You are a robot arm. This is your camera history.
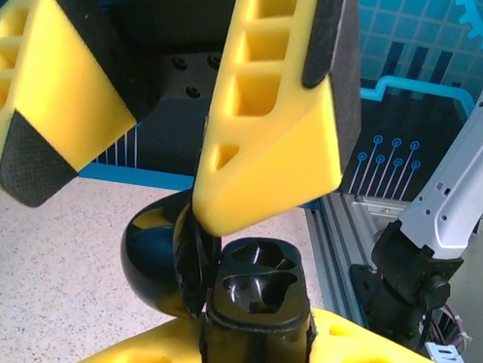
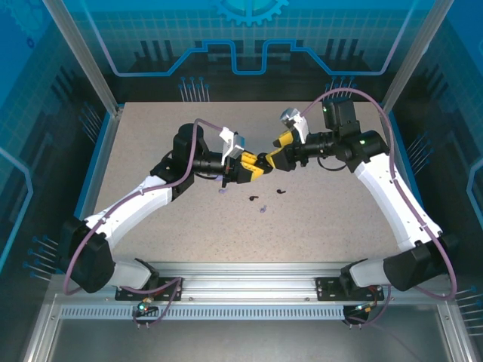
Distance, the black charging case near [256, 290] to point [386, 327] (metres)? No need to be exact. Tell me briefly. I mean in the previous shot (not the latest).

Roughly 0.45 m in a straight line.

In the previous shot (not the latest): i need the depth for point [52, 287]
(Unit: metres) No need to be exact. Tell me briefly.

0.47 m from the camera.

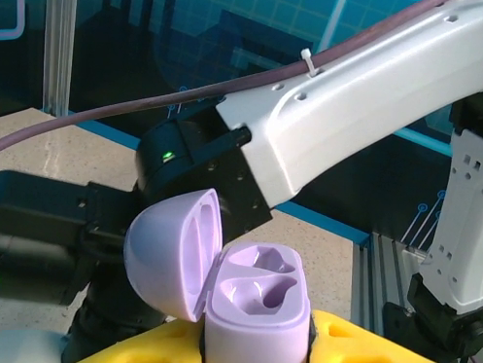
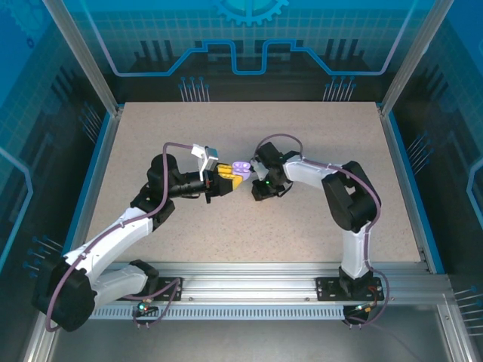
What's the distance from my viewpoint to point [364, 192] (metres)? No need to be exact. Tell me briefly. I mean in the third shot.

0.73 m from the camera.

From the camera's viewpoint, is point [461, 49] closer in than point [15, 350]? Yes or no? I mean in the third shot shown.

yes

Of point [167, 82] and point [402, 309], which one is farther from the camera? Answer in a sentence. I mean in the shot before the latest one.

Point [167, 82] is the more distant one.

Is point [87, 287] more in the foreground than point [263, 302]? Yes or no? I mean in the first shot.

no

